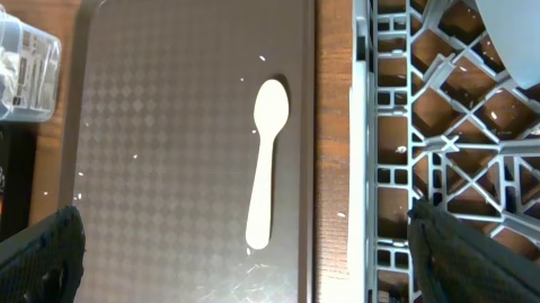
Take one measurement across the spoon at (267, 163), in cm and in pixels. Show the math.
Actual size ≈ 16.2 cm
Opposite edges: (262, 248), (273, 79)
Apparent size = √((273 − 262)² + (248 − 79)²) = 169 px
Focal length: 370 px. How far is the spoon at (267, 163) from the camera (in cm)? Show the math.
Depth = focal length × actual size / apparent size = 370 × 16.2 / 169 = 35.5 cm
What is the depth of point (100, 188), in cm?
42.2
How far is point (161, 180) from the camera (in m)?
0.396
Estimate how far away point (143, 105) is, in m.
0.418
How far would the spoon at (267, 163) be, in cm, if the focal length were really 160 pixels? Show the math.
Depth = focal length × actual size / apparent size = 160 × 16.2 / 169 = 15.3 cm
